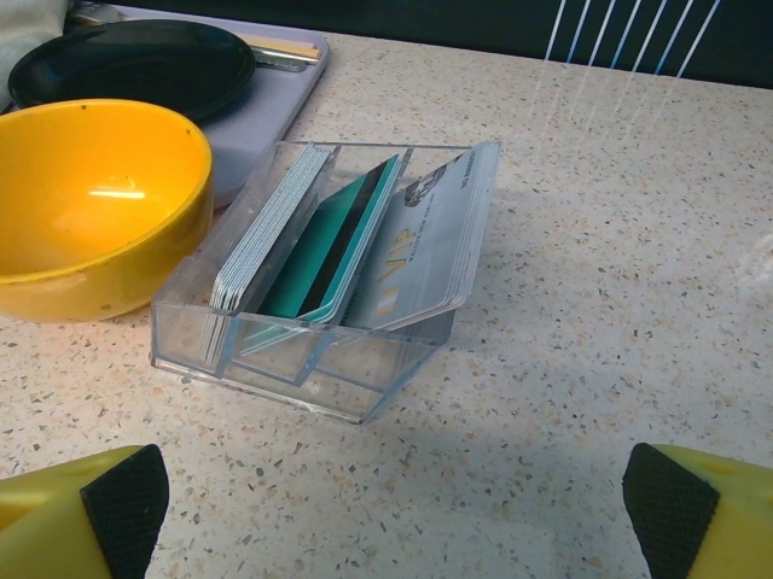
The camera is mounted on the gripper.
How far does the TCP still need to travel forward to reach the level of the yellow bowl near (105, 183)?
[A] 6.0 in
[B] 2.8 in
A
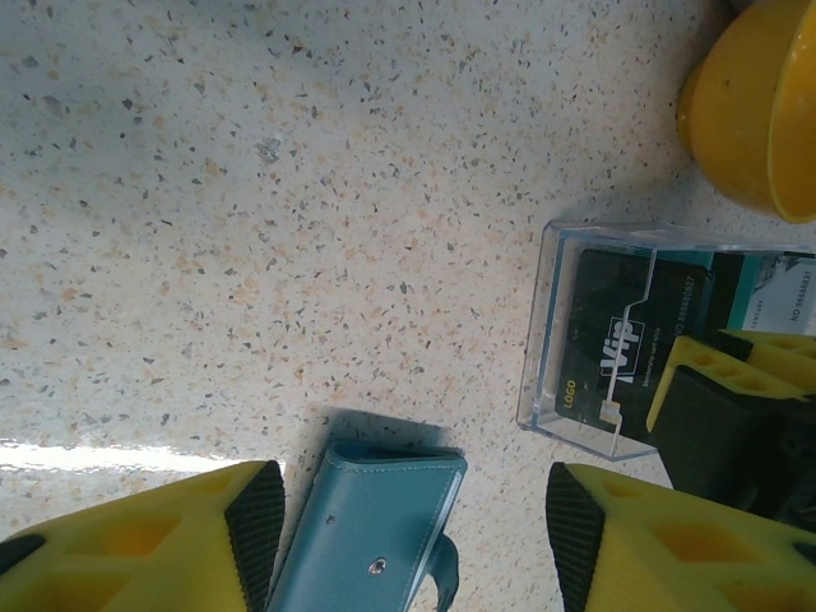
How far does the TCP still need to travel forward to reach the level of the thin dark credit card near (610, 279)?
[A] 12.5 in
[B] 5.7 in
B
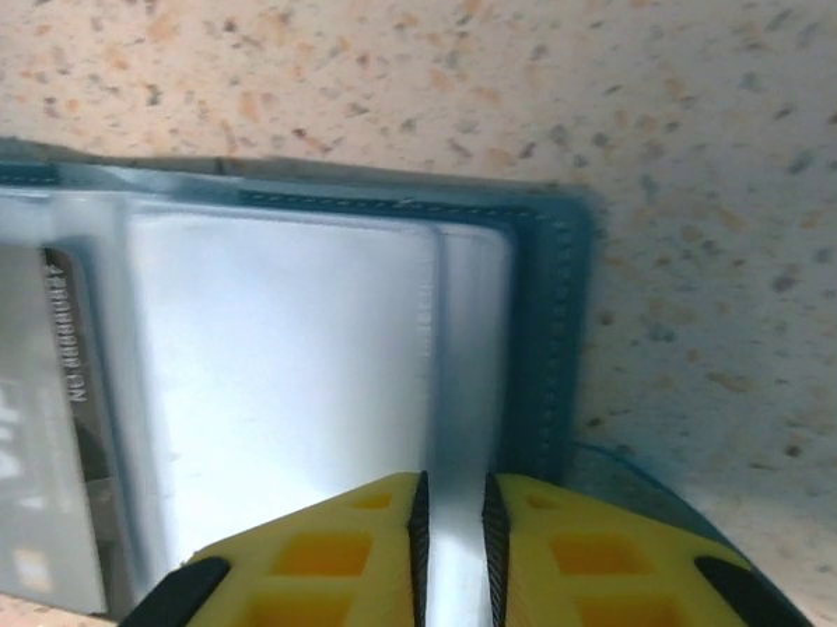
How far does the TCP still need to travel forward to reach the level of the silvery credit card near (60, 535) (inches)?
0.6 in
